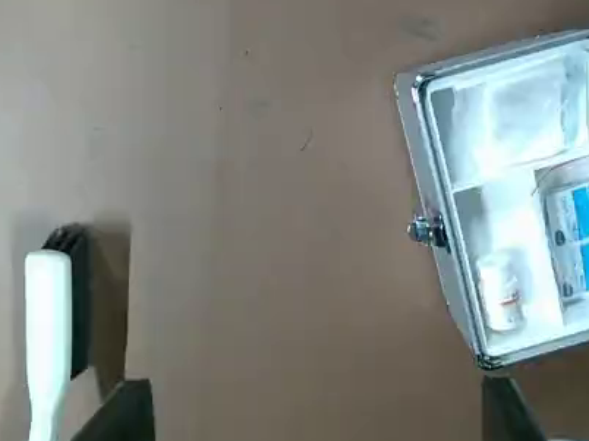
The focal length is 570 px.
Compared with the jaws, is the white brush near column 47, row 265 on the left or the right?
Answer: That's left.
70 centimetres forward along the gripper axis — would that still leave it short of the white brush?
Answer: No.
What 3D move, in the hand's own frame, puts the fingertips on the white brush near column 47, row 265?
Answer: It's 25.9 centimetres to the left, 5.5 centimetres down and 33.0 centimetres forward.
